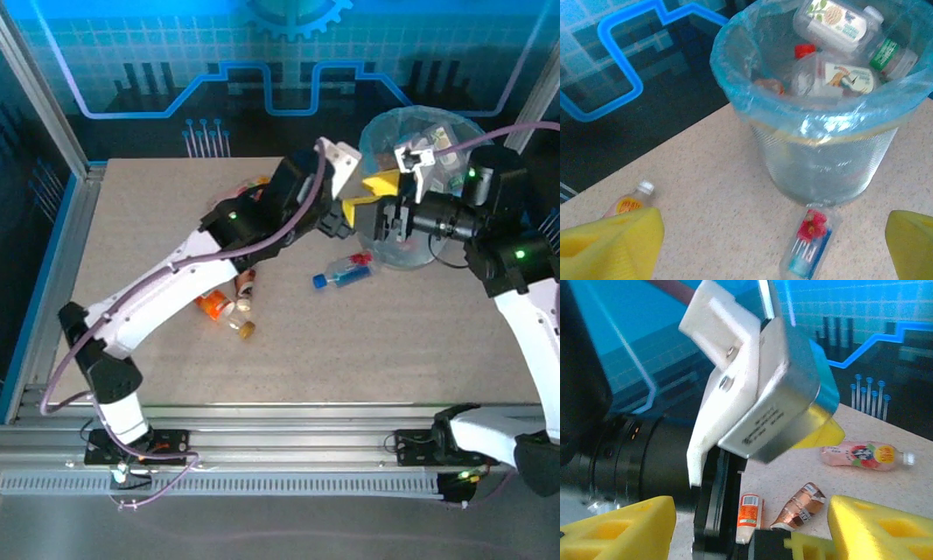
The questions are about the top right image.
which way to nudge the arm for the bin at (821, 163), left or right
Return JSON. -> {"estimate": "right"}
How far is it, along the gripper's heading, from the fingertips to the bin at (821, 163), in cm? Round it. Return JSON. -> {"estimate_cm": 20}
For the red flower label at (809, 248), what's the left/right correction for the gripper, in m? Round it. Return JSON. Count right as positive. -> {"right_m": 0.05}
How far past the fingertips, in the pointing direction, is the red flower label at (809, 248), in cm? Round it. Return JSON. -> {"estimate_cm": 19}
